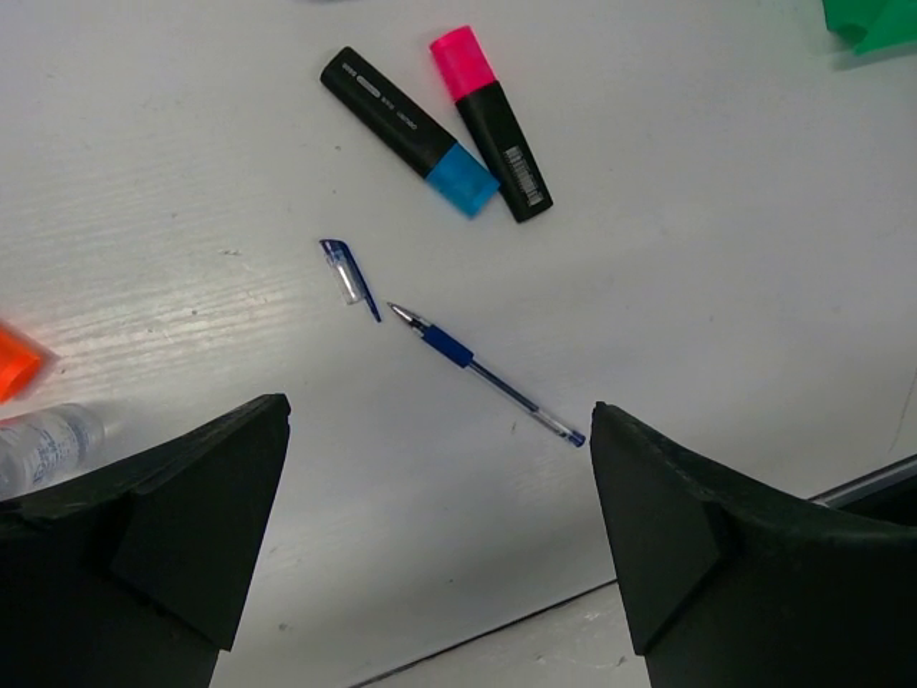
### Is the black marker at x=374, y=99 positioned to the left or right of the gripper in this frame?
Left for the black marker at x=374, y=99.

### Measure how far the blue pen at x=453, y=350 is from the gripper's fingertips. A rough figure will do.
Approximately 154 mm.

### The black marker at x=374, y=99 — how far ahead of the fingertips along the approach axis? A rough figure will do.
194 mm forward.

